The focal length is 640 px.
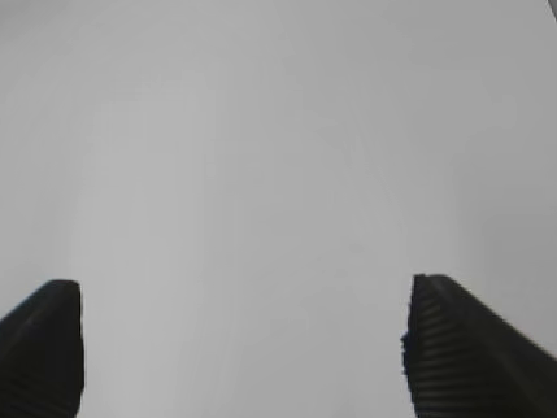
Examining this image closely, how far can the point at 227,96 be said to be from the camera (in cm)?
47.6

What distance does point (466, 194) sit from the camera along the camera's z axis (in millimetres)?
448

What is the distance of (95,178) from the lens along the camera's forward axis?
417mm

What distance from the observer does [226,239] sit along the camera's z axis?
1.325 ft

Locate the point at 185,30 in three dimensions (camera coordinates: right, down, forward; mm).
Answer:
(-76, -145, 512)

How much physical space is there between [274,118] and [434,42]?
0.170 meters

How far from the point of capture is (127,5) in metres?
0.520

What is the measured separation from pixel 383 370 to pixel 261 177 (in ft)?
0.494

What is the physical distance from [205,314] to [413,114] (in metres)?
0.229

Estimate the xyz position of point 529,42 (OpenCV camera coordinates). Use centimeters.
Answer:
(21.6, -14.4, 55.8)

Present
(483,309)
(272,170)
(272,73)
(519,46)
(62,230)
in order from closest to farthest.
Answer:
(483,309), (62,230), (272,170), (272,73), (519,46)

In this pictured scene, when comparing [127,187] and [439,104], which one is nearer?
[127,187]

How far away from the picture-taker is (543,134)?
49.0 centimetres

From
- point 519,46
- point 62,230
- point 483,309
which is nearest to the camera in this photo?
point 483,309

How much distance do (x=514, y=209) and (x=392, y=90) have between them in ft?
0.432

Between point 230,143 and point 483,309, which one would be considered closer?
point 483,309

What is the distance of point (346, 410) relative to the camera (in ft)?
1.150

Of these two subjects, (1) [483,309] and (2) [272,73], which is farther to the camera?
(2) [272,73]

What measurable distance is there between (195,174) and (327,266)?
0.110 meters

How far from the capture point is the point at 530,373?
0.086 meters

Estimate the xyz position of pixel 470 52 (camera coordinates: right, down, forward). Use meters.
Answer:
(0.161, -0.132, 0.540)

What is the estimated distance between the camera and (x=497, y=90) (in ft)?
1.692

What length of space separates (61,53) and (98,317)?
22.2 cm
